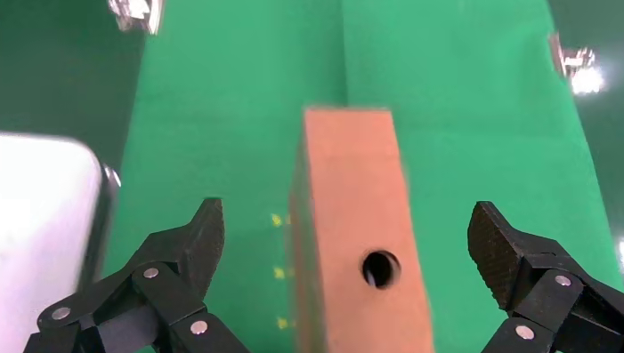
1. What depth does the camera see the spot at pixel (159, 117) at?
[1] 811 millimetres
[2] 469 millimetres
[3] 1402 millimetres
2
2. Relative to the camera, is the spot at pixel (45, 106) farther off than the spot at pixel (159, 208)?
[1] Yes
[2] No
1
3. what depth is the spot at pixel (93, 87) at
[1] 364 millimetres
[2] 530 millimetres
2
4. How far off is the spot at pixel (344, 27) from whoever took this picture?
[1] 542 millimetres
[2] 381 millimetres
1
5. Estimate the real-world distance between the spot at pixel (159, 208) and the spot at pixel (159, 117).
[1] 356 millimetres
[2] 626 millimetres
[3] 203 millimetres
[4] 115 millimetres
4
